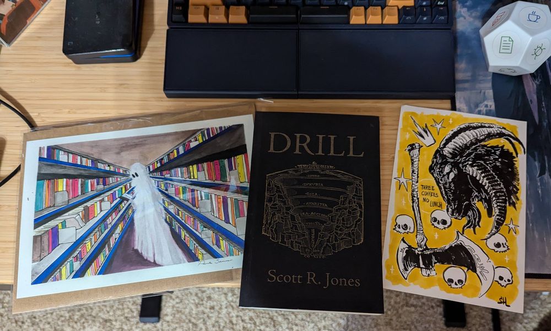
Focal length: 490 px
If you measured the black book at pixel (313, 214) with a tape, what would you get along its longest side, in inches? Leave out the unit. 8.4
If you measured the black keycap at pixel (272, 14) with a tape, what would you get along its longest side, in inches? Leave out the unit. 2.2
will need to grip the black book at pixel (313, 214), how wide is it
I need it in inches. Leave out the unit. 5.6
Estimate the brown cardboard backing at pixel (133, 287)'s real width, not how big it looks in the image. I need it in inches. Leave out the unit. 9.6
